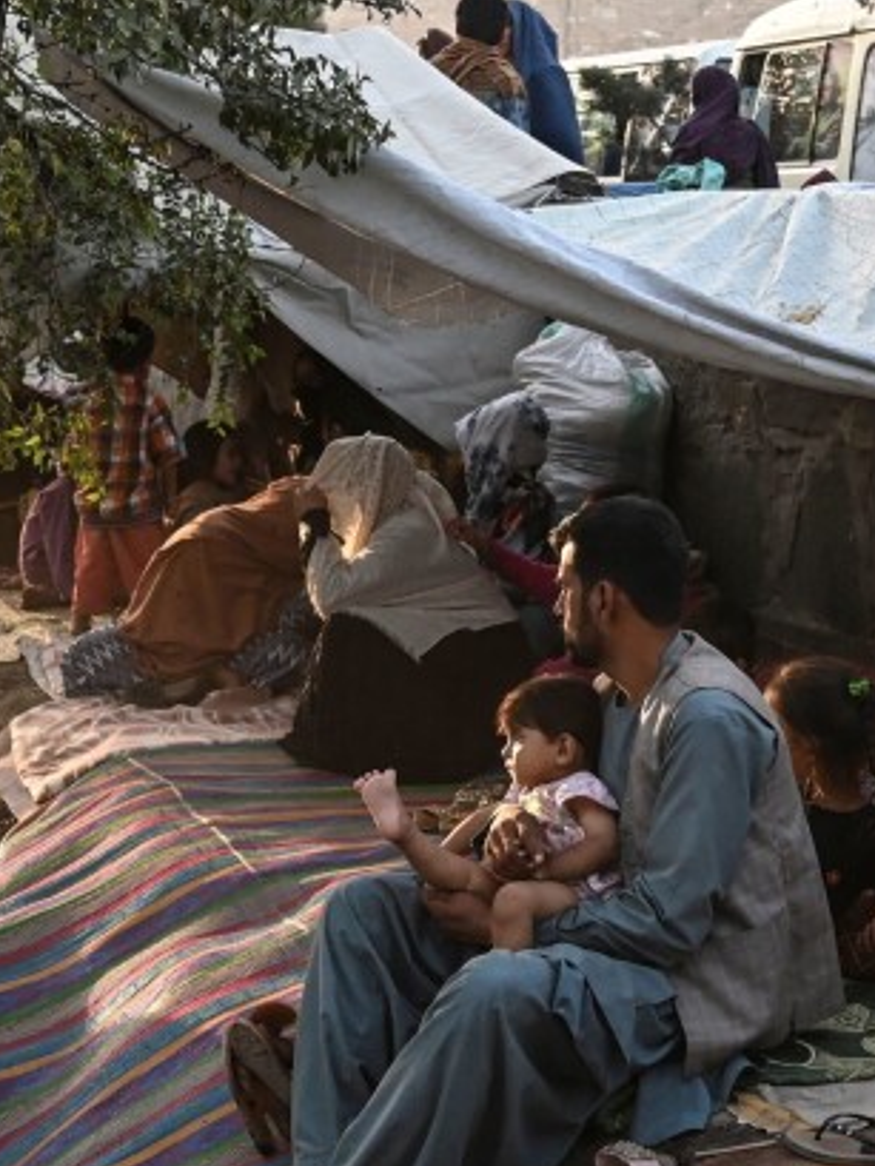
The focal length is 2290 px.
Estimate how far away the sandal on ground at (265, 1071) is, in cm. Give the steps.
Edges: (273, 1001), (265, 1159)
True size ≈ 30.3 cm
Apparent size = √((273 - 265)² + (1159 - 1001)²) = 158 px
Distance from the camera = focal length × true size / apparent size = 2290 × 30.3 / 158 = 439.2 cm
